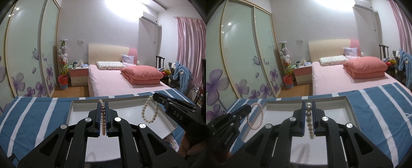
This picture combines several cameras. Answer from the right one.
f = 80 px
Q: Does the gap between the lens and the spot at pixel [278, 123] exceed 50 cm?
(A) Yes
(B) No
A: (B)
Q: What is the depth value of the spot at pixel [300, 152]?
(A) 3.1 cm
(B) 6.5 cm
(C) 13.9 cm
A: (C)
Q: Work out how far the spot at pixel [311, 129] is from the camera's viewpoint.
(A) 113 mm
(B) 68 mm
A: (A)
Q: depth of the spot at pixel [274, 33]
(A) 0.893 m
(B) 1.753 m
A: (B)
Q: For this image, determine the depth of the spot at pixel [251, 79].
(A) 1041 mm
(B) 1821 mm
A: (A)
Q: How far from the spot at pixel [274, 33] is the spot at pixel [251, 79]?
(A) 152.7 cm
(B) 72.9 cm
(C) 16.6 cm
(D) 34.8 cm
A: (A)
